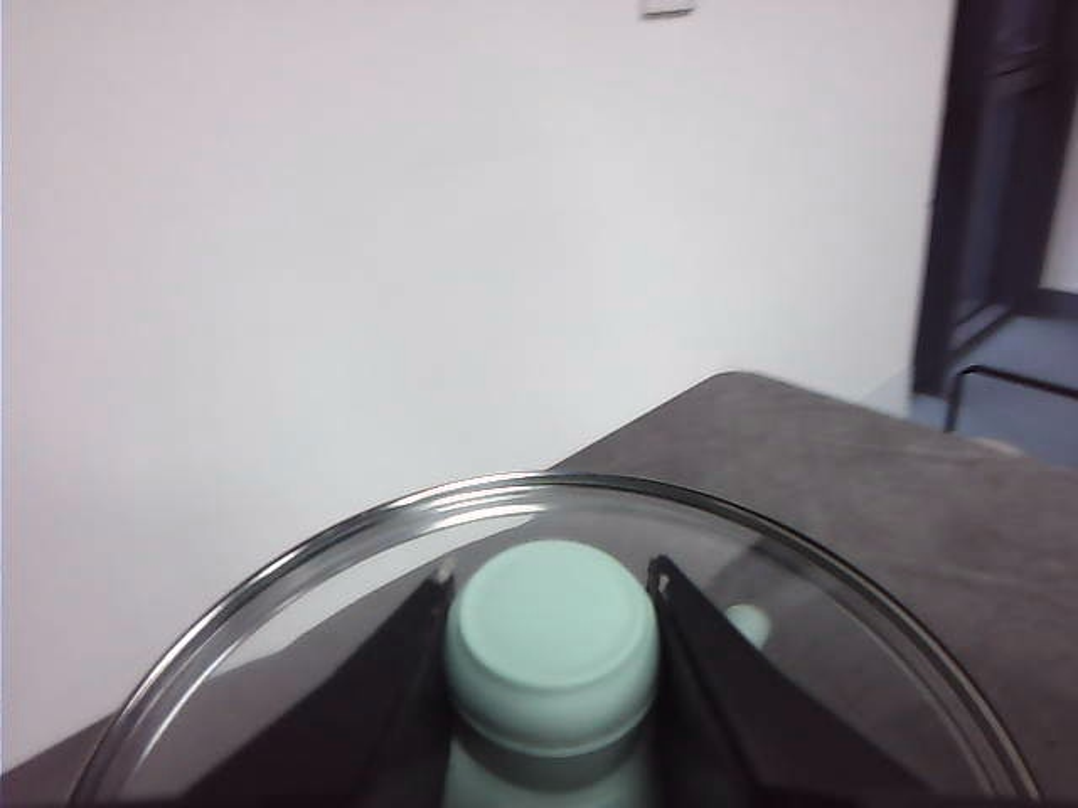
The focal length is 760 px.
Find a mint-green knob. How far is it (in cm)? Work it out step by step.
Pixel: (551, 635)
Edges: (551, 541), (551, 754)
Size in pixels = 754 − 541 = 213 px
Physical size ≈ 2.9 cm
Depth = focal length × physical size / size in pixels = 760 × 2.9 / 213 = 10.3 cm
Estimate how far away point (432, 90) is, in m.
0.659
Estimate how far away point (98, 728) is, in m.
0.624
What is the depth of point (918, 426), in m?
0.932
